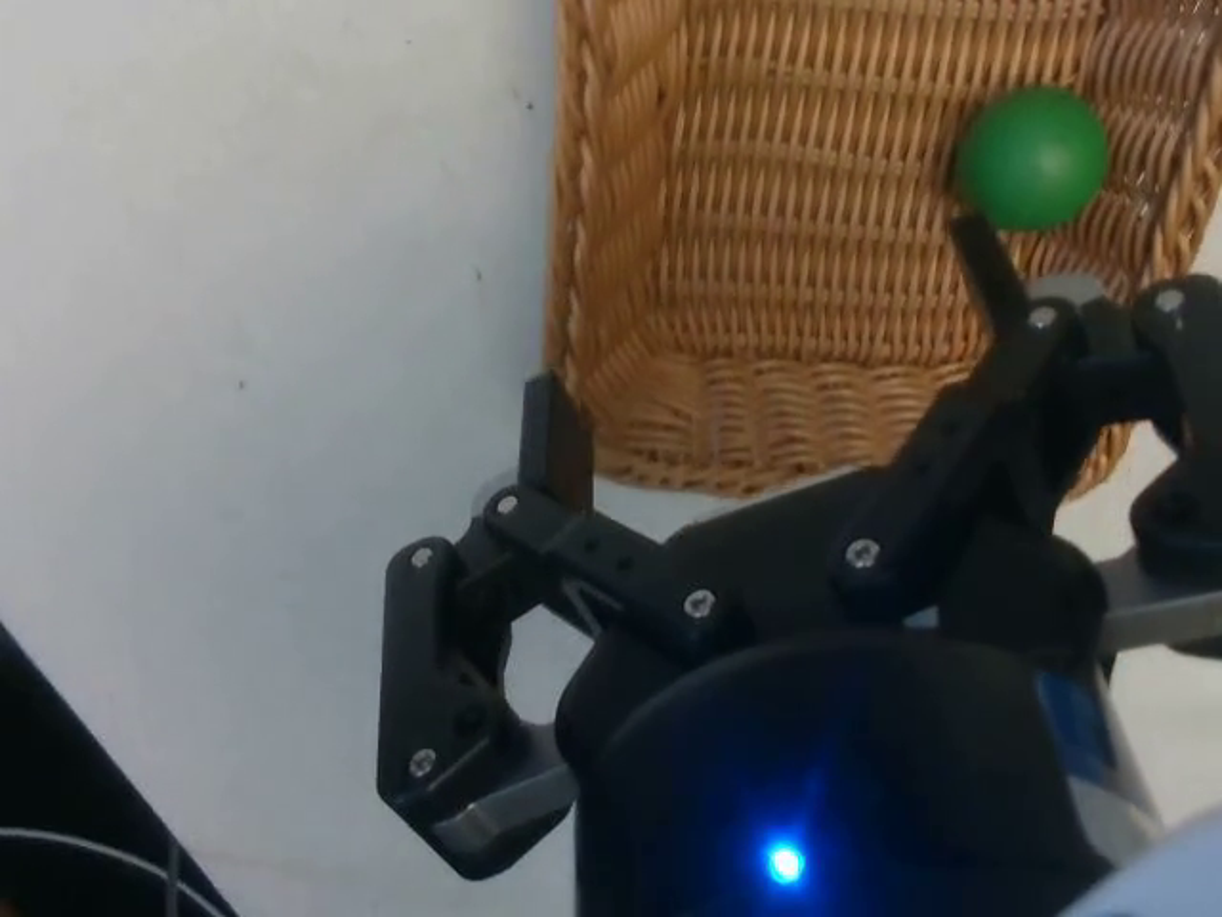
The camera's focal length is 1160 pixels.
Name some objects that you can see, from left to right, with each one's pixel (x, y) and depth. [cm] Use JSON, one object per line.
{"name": "brown wicker basket", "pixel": [755, 281], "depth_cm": 41.5}
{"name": "green ball", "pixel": [1032, 159], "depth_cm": 35.0}

